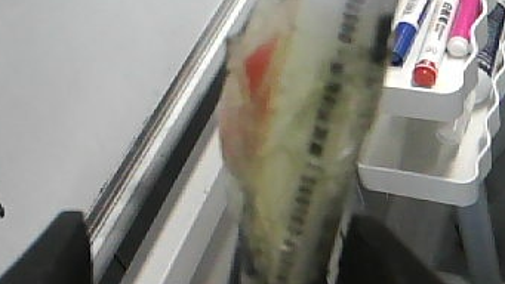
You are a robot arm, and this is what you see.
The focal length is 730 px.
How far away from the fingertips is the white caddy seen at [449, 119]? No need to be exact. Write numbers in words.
three hundred fifty-six millimetres
